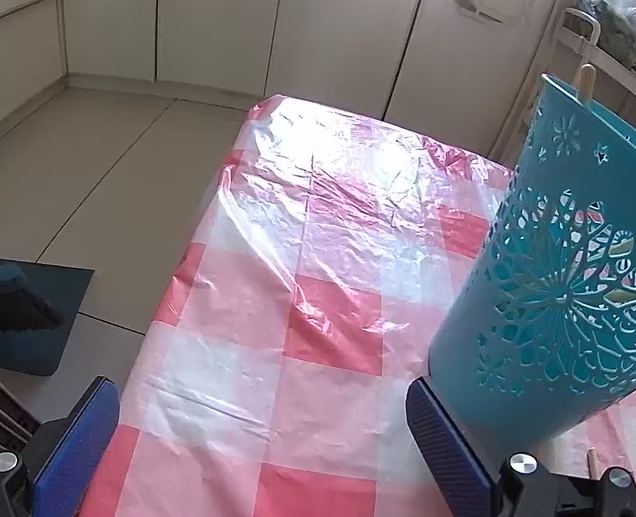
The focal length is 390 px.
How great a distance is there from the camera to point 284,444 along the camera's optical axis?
0.550 ft

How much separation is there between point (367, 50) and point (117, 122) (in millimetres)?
793

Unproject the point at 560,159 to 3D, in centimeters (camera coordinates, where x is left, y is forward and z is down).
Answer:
(-9.0, 12.0, -3.6)

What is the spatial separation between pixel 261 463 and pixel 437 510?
0.09 meters

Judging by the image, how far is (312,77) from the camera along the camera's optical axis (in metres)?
1.10

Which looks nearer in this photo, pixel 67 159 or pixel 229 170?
pixel 229 170

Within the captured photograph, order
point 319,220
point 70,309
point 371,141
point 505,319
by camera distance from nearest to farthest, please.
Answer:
point 505,319, point 319,220, point 371,141, point 70,309

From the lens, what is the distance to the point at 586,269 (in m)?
0.12

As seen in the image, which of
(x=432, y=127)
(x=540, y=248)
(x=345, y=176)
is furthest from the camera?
(x=432, y=127)

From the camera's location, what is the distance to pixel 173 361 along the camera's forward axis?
0.18 metres

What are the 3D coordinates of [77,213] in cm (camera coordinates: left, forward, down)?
(56.2, 79.1, -11.3)

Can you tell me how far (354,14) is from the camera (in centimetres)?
94.1

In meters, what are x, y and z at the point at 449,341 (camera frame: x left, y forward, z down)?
(-0.072, 0.200, 0.043)

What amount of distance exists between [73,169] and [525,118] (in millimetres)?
1307

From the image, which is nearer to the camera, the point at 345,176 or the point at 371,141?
the point at 345,176

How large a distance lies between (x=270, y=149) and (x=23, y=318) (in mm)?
421

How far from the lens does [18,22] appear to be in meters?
0.74

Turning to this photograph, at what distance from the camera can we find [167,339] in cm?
18.5

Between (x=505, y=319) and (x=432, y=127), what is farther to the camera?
(x=432, y=127)

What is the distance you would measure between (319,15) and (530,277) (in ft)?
3.50

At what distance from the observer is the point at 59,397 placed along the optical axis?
20.42 inches

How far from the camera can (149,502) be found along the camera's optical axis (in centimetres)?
12.9

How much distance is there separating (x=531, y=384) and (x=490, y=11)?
98.9cm
